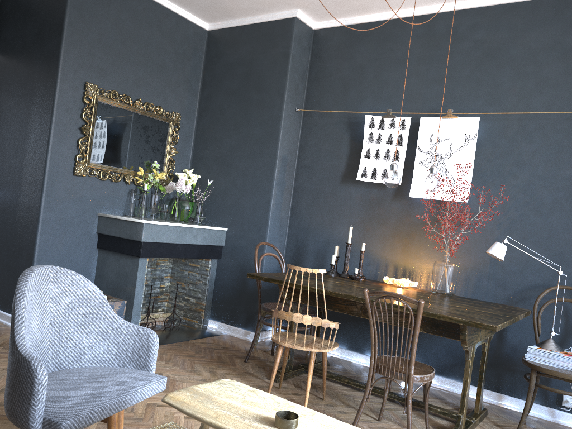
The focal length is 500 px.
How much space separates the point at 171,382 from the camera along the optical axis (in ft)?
10.3

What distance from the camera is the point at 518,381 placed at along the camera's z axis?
3493mm

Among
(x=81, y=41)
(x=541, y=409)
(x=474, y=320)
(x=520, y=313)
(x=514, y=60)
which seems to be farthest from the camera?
(x=81, y=41)

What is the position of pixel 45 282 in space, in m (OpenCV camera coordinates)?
(-0.92, 0.23, 1.89)

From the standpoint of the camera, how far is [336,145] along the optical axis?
447 centimetres

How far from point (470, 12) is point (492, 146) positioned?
1090 millimetres

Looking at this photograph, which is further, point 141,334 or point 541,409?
point 541,409

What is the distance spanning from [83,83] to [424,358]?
351 cm

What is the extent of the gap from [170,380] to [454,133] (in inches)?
107

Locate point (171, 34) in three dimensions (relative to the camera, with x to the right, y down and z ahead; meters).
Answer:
(-1.09, -1.78, 4.71)

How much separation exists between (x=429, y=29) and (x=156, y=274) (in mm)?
3296

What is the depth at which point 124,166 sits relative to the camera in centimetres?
441

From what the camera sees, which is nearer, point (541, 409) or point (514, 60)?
point (541, 409)

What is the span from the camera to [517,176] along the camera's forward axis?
11.8 ft

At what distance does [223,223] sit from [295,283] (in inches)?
71.6

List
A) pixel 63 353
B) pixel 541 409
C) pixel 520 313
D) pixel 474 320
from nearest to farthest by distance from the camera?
pixel 63 353 < pixel 474 320 < pixel 520 313 < pixel 541 409

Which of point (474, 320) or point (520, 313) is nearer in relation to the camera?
point (474, 320)

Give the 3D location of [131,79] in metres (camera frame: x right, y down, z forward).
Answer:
(-1.37, -1.27, 4.40)

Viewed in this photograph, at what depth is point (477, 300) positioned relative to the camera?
349 centimetres

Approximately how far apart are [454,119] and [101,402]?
10.4ft

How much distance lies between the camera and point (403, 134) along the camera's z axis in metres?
4.02

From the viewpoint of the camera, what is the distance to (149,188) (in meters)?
4.70

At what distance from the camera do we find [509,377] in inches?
139
